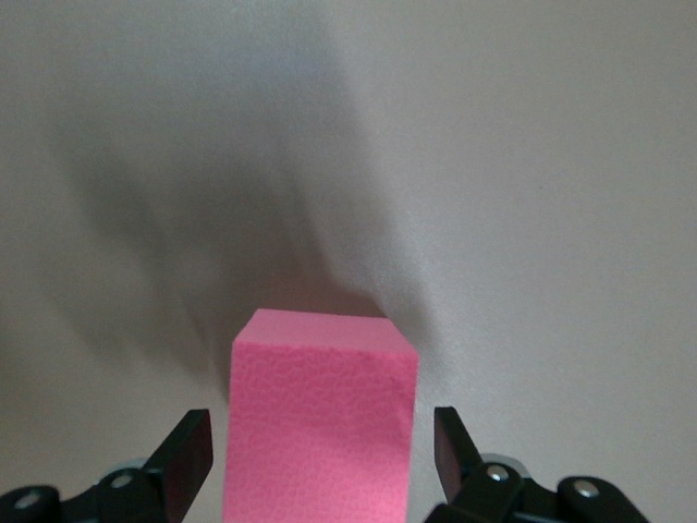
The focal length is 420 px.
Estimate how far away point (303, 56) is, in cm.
17.7
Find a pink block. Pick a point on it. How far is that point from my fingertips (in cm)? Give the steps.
Where the fingertips would meet: pixel (323, 416), depth ≈ 16.4 cm
Pink block: pixel (322, 384), depth ≈ 12.8 cm
Ahead = object depth − fingertip depth = 12.8 − 16.4 = -3.6 cm
Right of the fingertips ≈ 0.2 cm
Down from the fingertips ≈ -2.3 cm
Distance = √(ahead² + right² + down²) = √((-3.6)² + 0.2² + (-2.3)²) = 4.3 cm
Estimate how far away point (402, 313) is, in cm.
18.9
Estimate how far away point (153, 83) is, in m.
0.174
